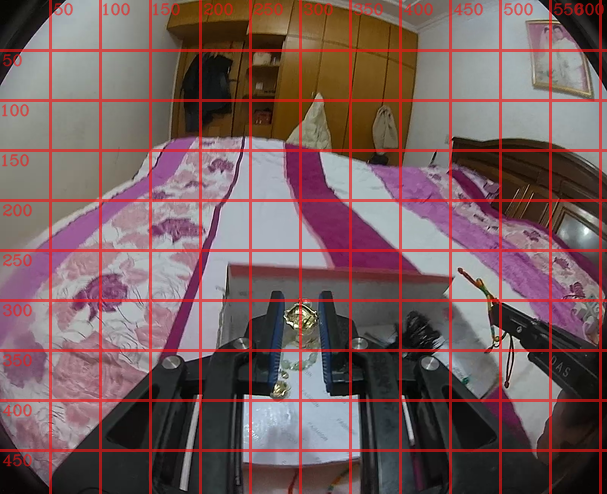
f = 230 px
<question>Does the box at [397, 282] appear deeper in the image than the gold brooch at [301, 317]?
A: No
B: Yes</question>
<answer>B</answer>
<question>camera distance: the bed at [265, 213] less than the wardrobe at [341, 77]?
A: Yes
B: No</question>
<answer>A</answer>
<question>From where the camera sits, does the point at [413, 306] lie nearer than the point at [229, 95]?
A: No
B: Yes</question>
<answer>B</answer>
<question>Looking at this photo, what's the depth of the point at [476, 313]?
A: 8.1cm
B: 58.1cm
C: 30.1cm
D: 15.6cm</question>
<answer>C</answer>
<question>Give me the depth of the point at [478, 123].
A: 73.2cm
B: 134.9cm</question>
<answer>B</answer>
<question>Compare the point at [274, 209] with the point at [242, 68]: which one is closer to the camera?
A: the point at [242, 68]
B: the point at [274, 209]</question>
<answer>B</answer>
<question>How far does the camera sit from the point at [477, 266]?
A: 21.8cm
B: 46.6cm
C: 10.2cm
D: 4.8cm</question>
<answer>B</answer>
